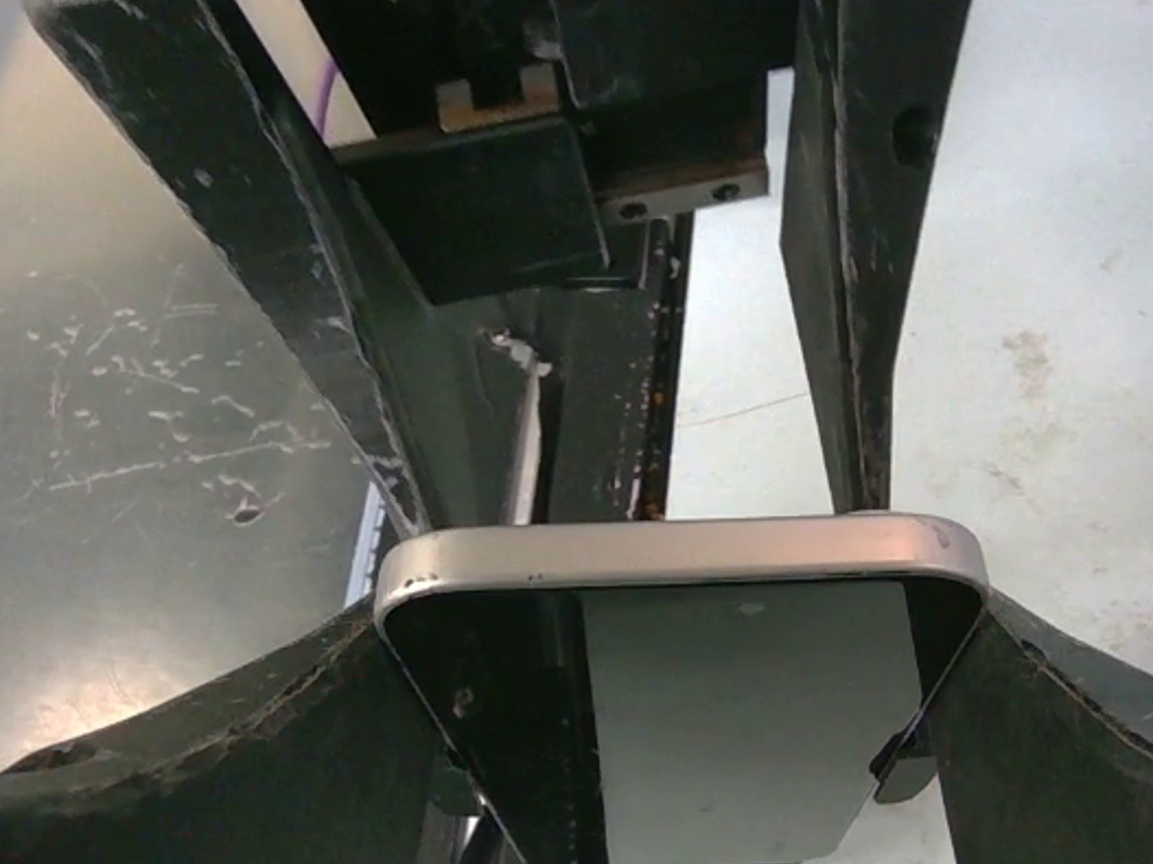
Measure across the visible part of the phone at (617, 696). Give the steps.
Actual size ≈ 6.5 cm
Edges: (428, 704), (938, 685)
Apparent size = √((938 − 428)² + (704 − 685)²) = 510 px
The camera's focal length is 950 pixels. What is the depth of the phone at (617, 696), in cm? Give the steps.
Distance from the camera = focal length × actual size ÷ apparent size = 950 × 6.5 ÷ 510 = 12.1 cm
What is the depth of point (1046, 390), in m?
0.435
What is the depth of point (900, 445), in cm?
43.2
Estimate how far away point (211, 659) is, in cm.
42.3
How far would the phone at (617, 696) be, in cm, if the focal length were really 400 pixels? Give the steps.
Distance from the camera = focal length × actual size ÷ apparent size = 400 × 6.5 ÷ 510 = 5.1 cm
